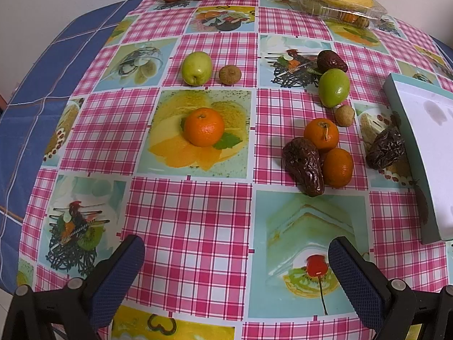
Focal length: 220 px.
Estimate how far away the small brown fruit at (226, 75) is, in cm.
24.9
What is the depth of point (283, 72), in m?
0.262
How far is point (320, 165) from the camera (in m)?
0.182
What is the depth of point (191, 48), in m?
0.287
